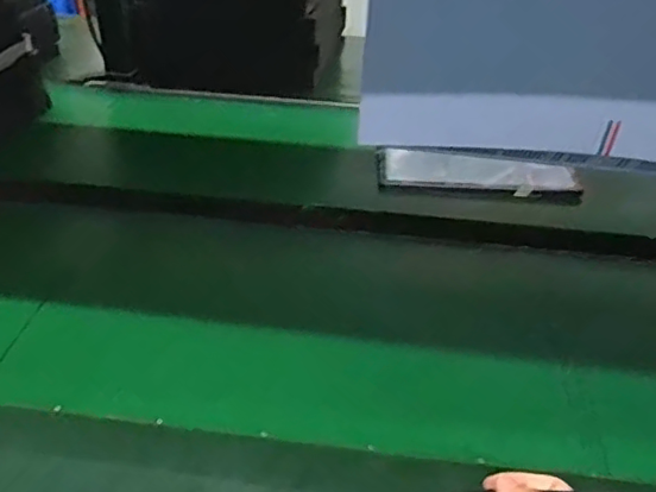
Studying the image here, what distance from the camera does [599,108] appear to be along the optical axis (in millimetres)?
657

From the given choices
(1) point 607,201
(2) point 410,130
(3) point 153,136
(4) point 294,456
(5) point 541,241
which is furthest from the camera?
(1) point 607,201

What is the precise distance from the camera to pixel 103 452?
1.639ft

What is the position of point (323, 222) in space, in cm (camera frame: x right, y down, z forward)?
(-0.5, -2.7, 78.6)

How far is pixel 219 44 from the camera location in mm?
1075

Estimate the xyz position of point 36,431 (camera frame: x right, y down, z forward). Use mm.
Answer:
(-220, 140, 509)

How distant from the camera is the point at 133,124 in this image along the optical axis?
3.224ft

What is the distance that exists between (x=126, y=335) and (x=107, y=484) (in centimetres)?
16.3

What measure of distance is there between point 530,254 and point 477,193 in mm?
131

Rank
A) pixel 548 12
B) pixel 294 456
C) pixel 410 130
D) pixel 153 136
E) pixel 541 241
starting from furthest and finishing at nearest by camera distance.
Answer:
pixel 153 136
pixel 541 241
pixel 410 130
pixel 548 12
pixel 294 456

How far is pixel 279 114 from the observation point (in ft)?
3.351

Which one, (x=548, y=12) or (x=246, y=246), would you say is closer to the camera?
(x=548, y=12)

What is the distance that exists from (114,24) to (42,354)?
640 mm

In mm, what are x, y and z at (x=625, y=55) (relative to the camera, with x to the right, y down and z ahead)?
(276, -177, 627)

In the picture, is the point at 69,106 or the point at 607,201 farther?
the point at 607,201

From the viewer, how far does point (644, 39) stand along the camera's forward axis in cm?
62.0

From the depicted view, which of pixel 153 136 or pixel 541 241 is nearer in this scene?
pixel 541 241

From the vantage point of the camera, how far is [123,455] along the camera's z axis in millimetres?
499

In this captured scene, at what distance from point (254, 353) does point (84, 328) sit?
6.31 inches

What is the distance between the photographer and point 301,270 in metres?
0.783

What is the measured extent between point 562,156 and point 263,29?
0.561 meters

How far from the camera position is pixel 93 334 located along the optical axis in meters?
0.611

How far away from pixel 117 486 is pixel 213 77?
753 millimetres
